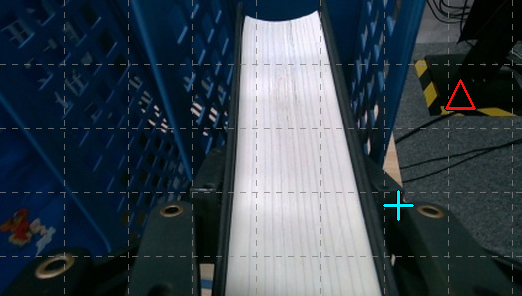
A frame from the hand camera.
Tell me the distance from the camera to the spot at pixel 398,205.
8 centimeters
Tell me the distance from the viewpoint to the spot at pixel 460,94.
107 centimeters
